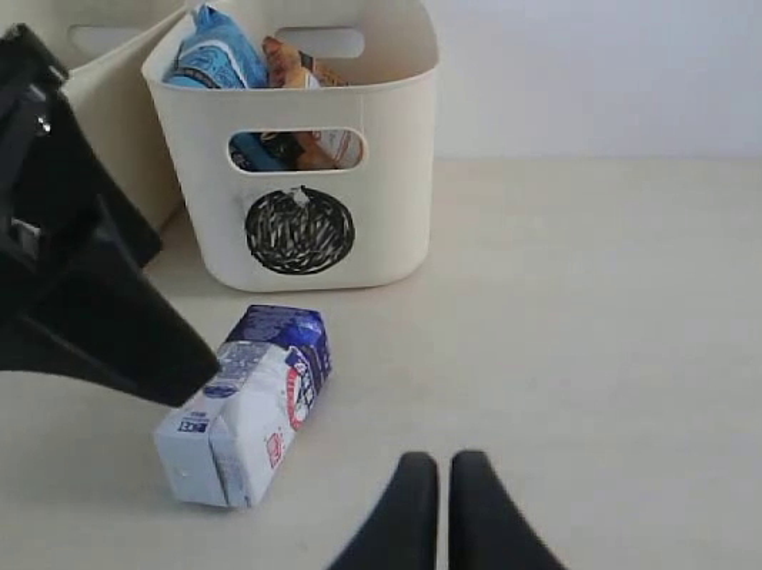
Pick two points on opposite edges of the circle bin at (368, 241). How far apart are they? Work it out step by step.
True span ≈ 15.8 cm
Edges: (169, 146), (433, 146)
Span in pixels = 433 − 169 = 264 px
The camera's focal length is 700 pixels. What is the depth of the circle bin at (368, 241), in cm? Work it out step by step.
Distance from the camera = focal length × true span ÷ span in pixels = 700 × 15.8 ÷ 264 = 41.9 cm
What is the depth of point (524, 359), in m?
0.424
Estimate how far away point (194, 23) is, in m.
0.514
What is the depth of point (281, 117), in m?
0.396
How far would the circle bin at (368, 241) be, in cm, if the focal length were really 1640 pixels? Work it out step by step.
Distance from the camera = focal length × true span ÷ span in pixels = 1640 × 15.8 ÷ 264 = 98.2 cm
